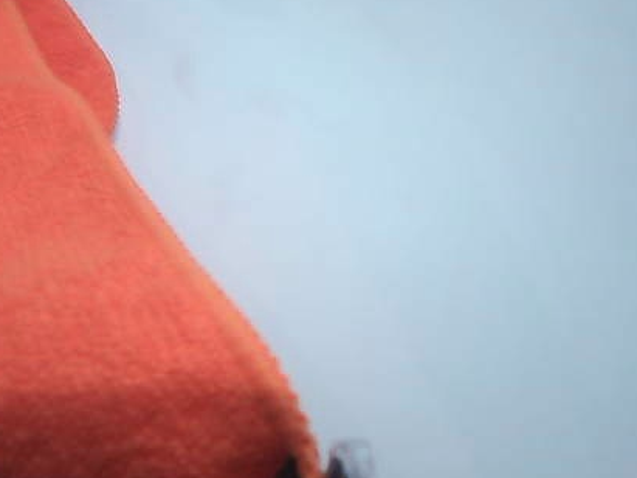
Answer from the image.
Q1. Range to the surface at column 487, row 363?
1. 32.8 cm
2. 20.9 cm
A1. 1

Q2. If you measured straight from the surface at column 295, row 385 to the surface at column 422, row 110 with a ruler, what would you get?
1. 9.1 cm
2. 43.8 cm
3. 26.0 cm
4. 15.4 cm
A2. 4

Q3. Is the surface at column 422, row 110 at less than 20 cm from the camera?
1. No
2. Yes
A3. 1

